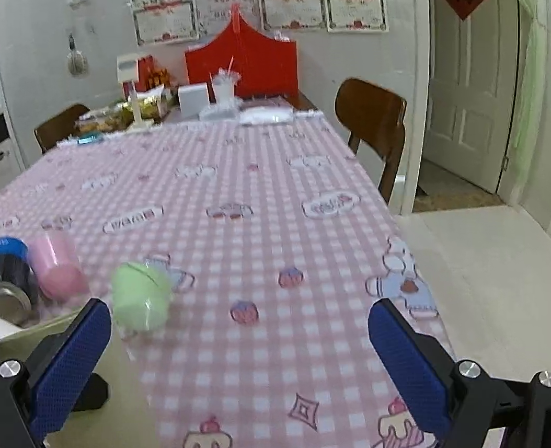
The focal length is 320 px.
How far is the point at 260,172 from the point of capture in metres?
0.570

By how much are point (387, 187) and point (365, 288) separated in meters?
0.613

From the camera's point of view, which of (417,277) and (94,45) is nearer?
(417,277)

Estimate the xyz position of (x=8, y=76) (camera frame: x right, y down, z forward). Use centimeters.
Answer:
(-135.9, -76.4, 110.7)

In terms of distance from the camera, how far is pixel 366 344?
27.1 cm

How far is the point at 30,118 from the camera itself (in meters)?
1.257

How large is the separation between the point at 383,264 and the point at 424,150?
235.8 centimetres

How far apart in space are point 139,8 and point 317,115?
937mm

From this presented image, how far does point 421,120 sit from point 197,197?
1348 mm

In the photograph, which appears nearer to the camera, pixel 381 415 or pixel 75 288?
pixel 381 415

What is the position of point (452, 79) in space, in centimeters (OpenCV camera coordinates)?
(129.4, -100.0, 188.8)

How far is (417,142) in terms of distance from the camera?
59.45 inches

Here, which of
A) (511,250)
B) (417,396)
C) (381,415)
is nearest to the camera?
(417,396)

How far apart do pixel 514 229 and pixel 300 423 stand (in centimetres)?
202.5

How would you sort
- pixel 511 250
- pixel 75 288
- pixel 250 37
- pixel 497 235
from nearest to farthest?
pixel 75 288 → pixel 250 37 → pixel 511 250 → pixel 497 235

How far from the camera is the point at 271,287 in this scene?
1.109ft

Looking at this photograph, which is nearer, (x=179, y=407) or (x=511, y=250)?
(x=179, y=407)

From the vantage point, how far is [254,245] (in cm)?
40.0

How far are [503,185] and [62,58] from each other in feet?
8.900

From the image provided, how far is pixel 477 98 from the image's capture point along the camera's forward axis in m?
1.765

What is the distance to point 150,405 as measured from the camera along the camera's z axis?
0.221 metres

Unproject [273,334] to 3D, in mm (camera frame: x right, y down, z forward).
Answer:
(-1, 102, 287)

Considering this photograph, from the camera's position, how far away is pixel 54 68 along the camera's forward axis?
1142mm
